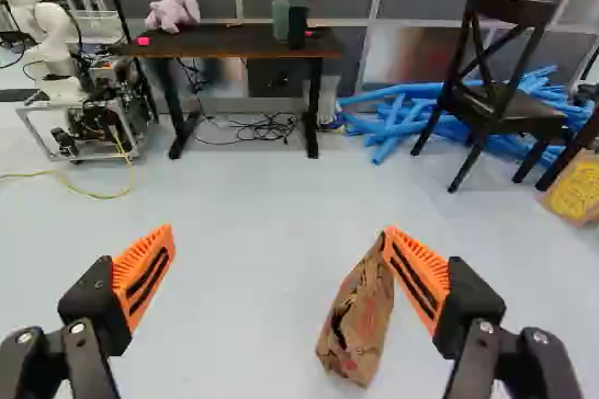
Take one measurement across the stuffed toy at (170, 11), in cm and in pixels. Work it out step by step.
True span ≈ 32.6 cm
Opposite edges: (145, 24), (195, 0)
Span in the image = √((195 - 145)² + (24 - 0)²) = 55 px
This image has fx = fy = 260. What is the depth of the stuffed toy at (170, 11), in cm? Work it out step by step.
Distance = focal length · true span / span in the image = 260 · 32.6 / 55 = 154.1 cm
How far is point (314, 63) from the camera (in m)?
1.509
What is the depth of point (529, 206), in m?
1.404
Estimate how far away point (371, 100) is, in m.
2.040
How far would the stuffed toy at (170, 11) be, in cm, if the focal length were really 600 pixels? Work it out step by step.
Distance = focal length · true span / span in the image = 600 · 32.6 / 55 = 355.6 cm
